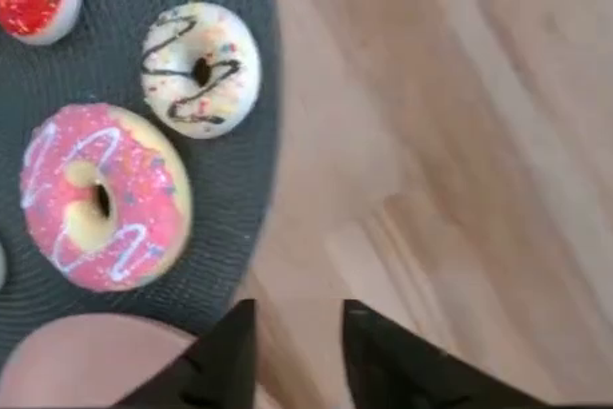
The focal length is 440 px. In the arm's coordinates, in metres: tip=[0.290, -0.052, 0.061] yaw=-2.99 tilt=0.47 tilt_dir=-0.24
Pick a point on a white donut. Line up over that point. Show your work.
White donut: pixel (199, 48)
Going straight down, the gripper lands at: (369, 260)
Gap right in the image ≈ -0.062 m
Gap up in the image ≈ 0.080 m
Image right, in the arm's axes = (cos(yaw), sin(yaw)) = (cos(-2.99), sin(-2.99)) = (-0.989, -0.151)
Image up, in the arm's axes = (-sin(yaw), cos(yaw)) = (0.151, -0.989)
Move = gap right · image right + gap up · image up = -0.062 · (-0.989, -0.151) + 0.080 · (0.151, -0.989) = (0.073, -0.070) m
Target = tip + move = (0.290, -0.052) + (0.073, -0.070) = (0.363, -0.122) m
Distance to move = √(0.073² + (-0.070)²) = 0.101 m
Already lined up (within 0.02 m)? 0.101 ≥ 0.02, so no
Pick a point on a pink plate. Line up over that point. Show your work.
Pink plate: pixel (92, 354)
Going straight down, the gripper lands at: (369, 260)
Gap right in the image ≈ -0.123 m
Gap up in the image ≈ -0.053 m
Image right, in the arm's axes = (cos(yaw), sin(yaw)) = (cos(-2.99), sin(-2.99)) = (-0.989, -0.151)
Image up, in the arm's axes = (-sin(yaw), cos(yaw)) = (0.151, -0.989)
Move = gap right · image right + gap up · image up = -0.123 · (-0.989, -0.151) + (-0.053) · (0.151, -0.989) = (0.114, 0.071) m
Target = tip + move = (0.290, -0.052) + (0.114, 0.071) = (0.404, 0.019) m
Distance to move = √(0.114² + 0.071²) = 0.134 m
Already lined up (within 0.02 m)? 0.134 ≥ 0.02, so no
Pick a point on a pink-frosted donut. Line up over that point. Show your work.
Pink-frosted donut: pixel (104, 185)
Going straight down, the gripper lands at: (369, 260)
Gap right in the image ≈ -0.104 m
Gap up in the image ≈ 0.028 m
Image right, in the arm's axes = (cos(yaw), sin(yaw)) = (cos(-2.99), sin(-2.99)) = (-0.989, -0.151)
Image up, in the arm's axes = (-sin(yaw), cos(yaw)) = (0.151, -0.989)
Move = gap right · image right + gap up · image up = -0.104 · (-0.989, -0.151) + 0.028 · (0.151, -0.989) = (0.107, -0.012) m
Target = tip + move = (0.290, -0.052) + (0.107, -0.012) = (0.397, -0.064) m
Distance to move = √(0.107² + (-0.012)²) = 0.108 m
Already lined up (within 0.02 m)? 0.108 ≥ 0.02, so no
